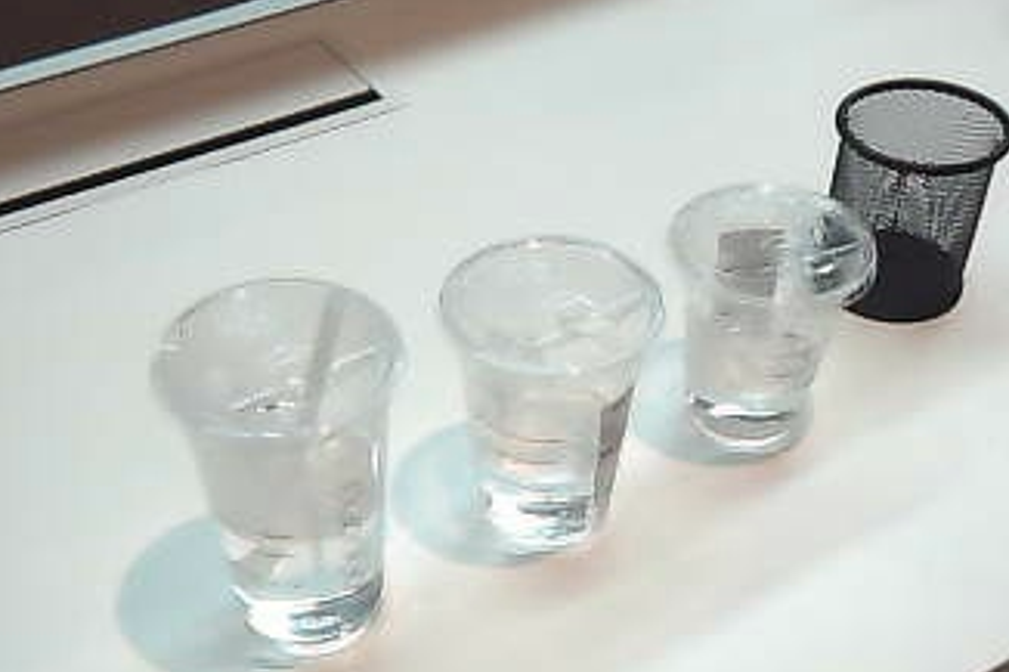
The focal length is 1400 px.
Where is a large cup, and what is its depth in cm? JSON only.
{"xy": [277, 366], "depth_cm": 54.0}
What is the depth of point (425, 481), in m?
0.701
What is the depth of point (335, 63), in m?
0.977
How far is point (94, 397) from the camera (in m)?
0.742
